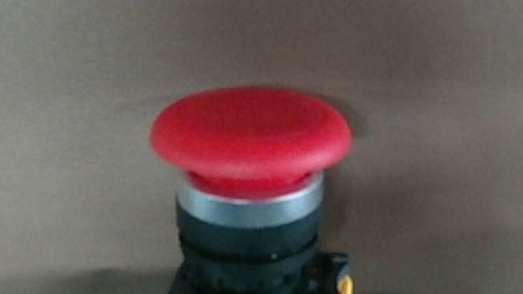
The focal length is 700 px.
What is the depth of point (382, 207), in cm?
15.8
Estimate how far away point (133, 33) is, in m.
0.151
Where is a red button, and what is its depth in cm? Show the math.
Pixel: (248, 144)
Edges: (151, 142), (350, 142)
Apparent size = 350 − 151 = 199 px
Actual size ≈ 3.9 cm
Distance = focal length × actual size / apparent size = 700 × 3.9 / 199 = 13.7 cm
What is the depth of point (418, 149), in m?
0.155
